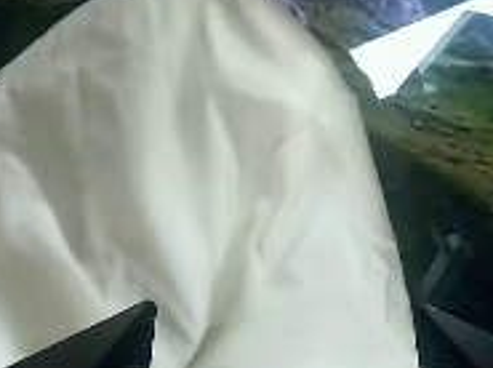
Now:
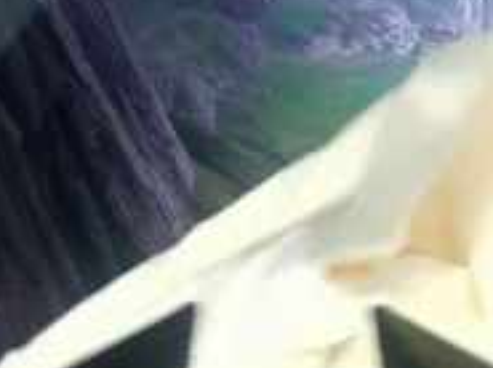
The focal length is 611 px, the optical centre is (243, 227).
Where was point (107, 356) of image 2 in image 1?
on the gripper
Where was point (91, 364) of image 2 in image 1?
on the gripper
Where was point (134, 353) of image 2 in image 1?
on the gripper
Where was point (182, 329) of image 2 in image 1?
on the gripper
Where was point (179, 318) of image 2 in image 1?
on the gripper
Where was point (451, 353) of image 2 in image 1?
on the gripper
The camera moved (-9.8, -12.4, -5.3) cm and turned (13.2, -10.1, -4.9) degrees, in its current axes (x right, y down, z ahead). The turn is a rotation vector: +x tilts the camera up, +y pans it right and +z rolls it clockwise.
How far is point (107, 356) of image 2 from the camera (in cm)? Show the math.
Match in image 1: it moves with the camera, so can't triangulate
Depth by eye: about 12.3 cm
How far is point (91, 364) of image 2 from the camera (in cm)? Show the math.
Match in image 1: it moves with the camera, so can't triangulate
Depth by eye: about 11.9 cm
